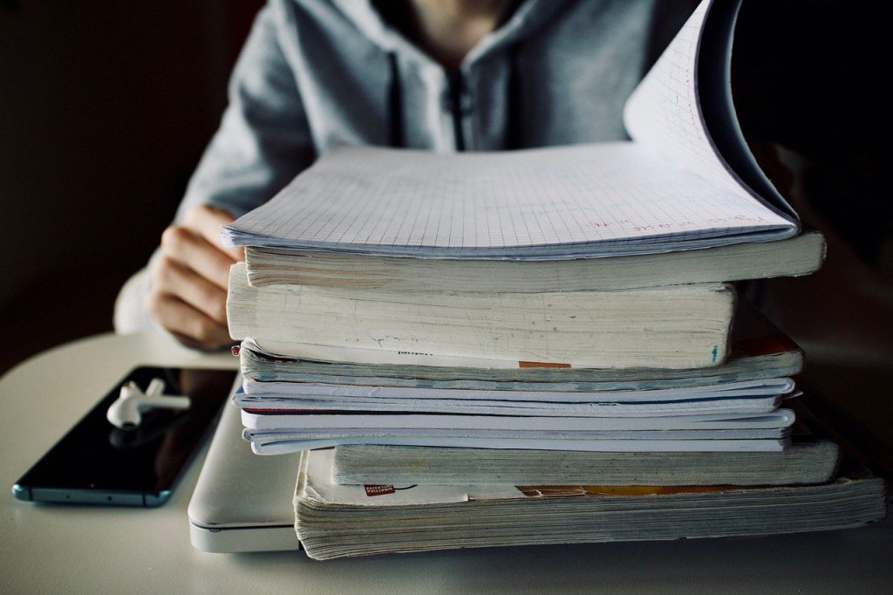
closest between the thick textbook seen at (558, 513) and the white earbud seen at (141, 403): The thick textbook
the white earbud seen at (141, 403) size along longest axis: 39 mm
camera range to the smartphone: 393 mm
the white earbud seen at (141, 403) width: 20 mm
